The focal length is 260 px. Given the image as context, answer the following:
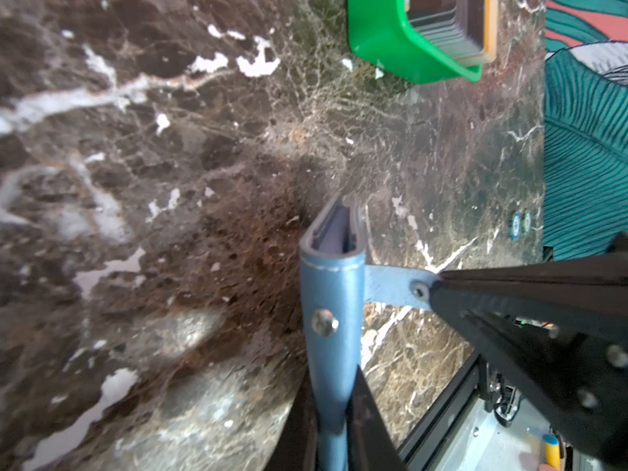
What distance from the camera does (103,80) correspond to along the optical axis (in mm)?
86

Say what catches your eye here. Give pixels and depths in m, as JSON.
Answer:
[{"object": "credit cards", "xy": [447, 28], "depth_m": 0.128}]

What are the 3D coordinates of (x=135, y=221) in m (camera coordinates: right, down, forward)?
(-0.060, -0.005, 0.094)

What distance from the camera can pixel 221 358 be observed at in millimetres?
115

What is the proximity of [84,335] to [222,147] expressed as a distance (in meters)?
0.075

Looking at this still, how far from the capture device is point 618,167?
429 millimetres

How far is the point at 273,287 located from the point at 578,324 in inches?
4.68

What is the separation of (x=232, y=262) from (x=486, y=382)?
1.073 feet

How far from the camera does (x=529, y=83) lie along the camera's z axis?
14.53 inches

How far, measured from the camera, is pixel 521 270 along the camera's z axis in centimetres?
10.9

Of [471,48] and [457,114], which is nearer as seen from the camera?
[471,48]

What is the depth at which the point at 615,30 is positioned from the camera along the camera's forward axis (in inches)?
15.64

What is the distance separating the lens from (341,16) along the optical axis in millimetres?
142

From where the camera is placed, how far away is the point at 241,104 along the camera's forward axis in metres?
0.112

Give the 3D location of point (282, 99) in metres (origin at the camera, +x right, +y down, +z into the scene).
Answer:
(-0.015, -0.060, 0.124)

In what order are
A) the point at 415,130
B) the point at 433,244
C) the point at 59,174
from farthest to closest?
the point at 433,244 > the point at 415,130 > the point at 59,174

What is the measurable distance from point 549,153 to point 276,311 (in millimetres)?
643

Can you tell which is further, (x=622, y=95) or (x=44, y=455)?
(x=622, y=95)
